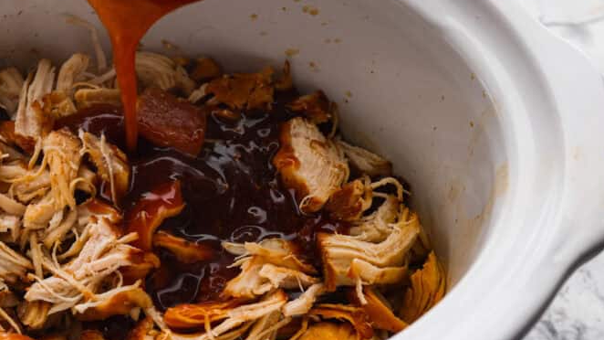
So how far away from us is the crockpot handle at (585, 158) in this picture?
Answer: The camera is 55.3 cm from the crockpot handle at (585, 158).
